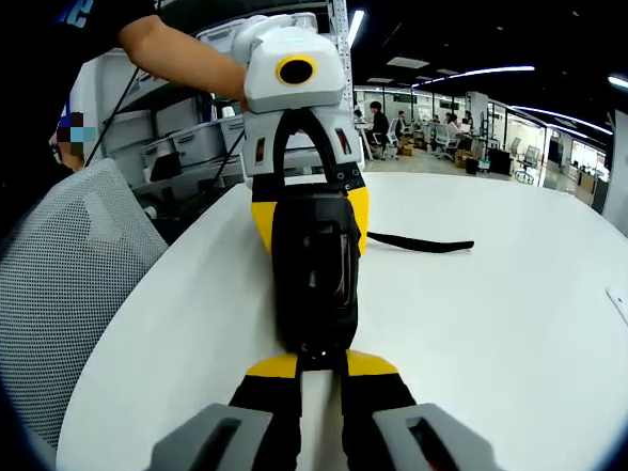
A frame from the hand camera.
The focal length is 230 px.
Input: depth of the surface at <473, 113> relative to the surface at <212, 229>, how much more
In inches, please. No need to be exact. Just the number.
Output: 147
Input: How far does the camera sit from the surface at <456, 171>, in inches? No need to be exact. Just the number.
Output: 134
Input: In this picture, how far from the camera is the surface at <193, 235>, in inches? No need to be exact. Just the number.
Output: 11
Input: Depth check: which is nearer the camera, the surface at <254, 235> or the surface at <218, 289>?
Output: surface at <218, 289>
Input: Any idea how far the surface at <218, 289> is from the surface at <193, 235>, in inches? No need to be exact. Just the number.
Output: 6
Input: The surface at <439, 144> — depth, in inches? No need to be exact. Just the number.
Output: 167
